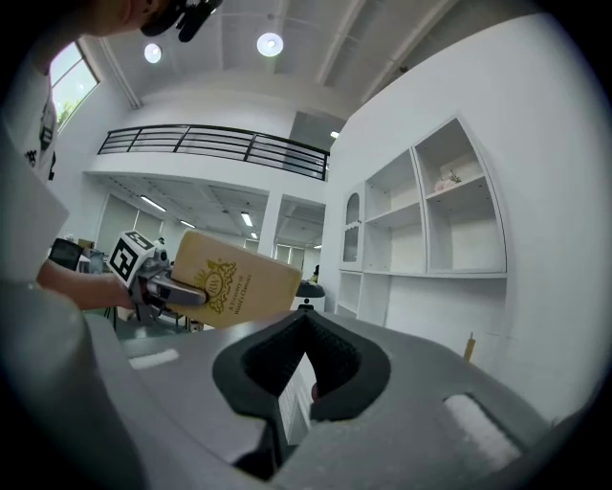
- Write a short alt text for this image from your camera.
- A wrist-view of a hand-worn gripper holding a tan book near white shelves in a bright room.
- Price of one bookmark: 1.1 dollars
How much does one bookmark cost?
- One bookmark costs 1.1 dollars.
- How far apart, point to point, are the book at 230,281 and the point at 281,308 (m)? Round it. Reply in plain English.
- The distance separating the book at 230,281 and the point at 281,308 is roughly 0.1 metres.
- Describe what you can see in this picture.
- A person with a marker-covered gripper device on their hand holds a tan book with an ornate emblem in a white, high-ceilinged room with wall shelves and a railed balcony.
